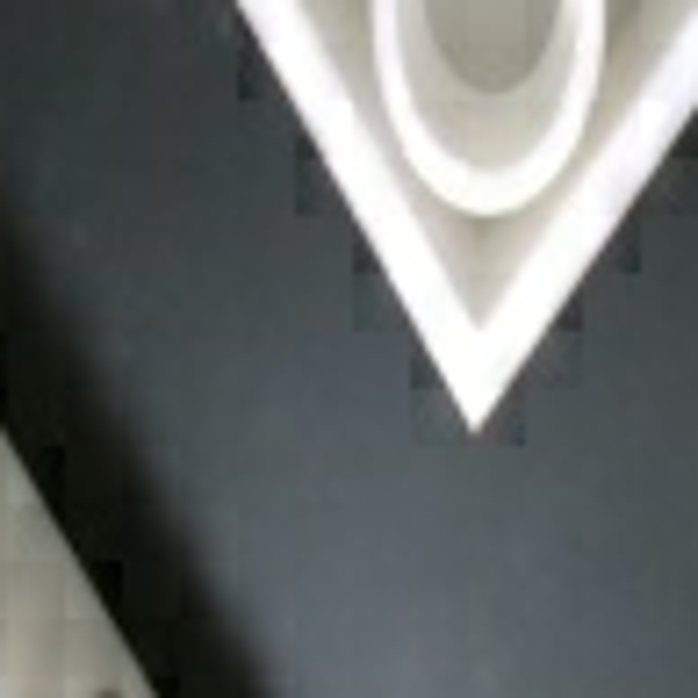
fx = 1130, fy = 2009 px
**From where the camera is, is the spot at (61, 25) the more distant one compared to the spot at (485, 262)?**
Yes

**How much distance separates the camera from the spot at (82, 471)? Reply in plain English.**
The spot at (82, 471) sits about 20.8 cm away.

**Estimate the distance that separates the spot at (485, 262) and the spot at (61, 25). Reply in plain English.**
roughly 7.4 cm

**How far is the spot at (600, 543) from where the picture was taken? Reply in plain English.**
20.0 cm.

**Say the depth of the spot at (233, 169). Reply in plain English.**
Depth: 19.4 cm.

